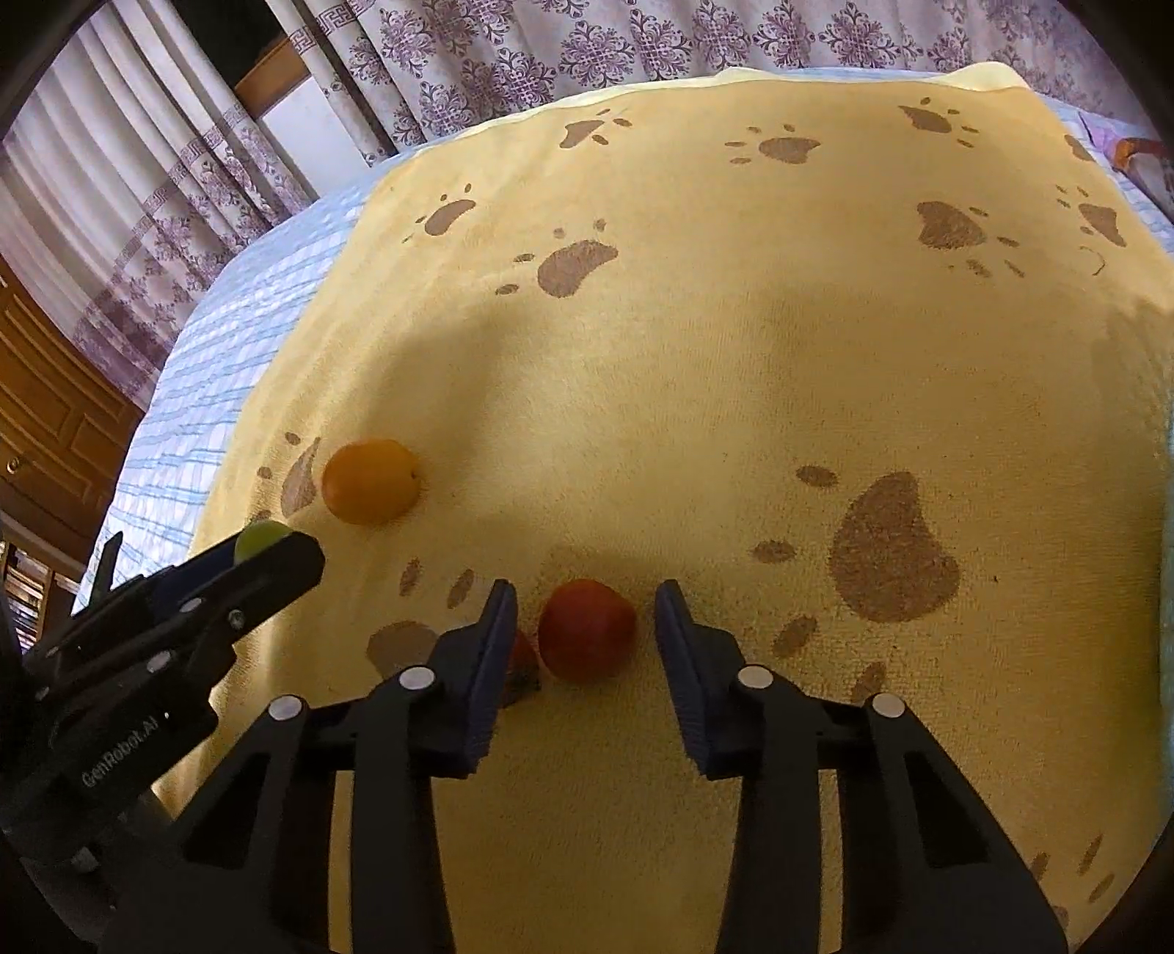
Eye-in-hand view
### Would pulling the red tomato located at <588, 624> toward the small orange fruit located at <368, 478> mean dragging it to the left in the image?
1. yes
2. no
1

### After a horizontal flip of the picture, would the red tomato located at <588, 624> sit further to the left or right than the small orange fruit located at <368, 478>?
1. left
2. right
1

